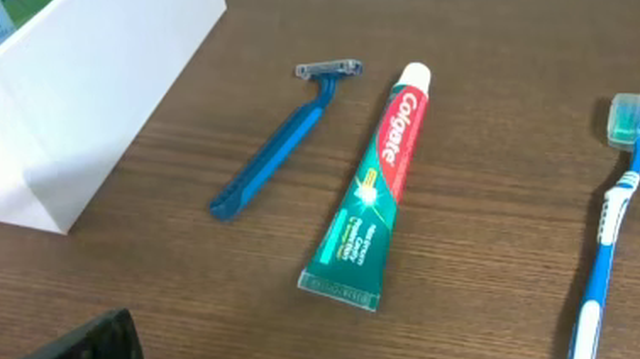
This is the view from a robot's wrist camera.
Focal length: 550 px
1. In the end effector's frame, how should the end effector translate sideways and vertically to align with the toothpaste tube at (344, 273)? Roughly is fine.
left by 0.03 meters and down by 0.08 meters
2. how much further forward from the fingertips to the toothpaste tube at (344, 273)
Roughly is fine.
0.12 meters
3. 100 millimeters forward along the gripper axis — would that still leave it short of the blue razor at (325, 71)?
yes
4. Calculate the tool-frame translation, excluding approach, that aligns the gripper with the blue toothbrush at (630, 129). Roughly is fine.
right by 0.12 meters and down by 0.05 meters
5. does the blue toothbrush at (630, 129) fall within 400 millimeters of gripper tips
yes
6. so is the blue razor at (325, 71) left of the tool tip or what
yes
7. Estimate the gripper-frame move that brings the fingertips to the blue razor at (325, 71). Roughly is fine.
left by 0.05 meters, down by 0.03 meters and forward by 0.25 meters
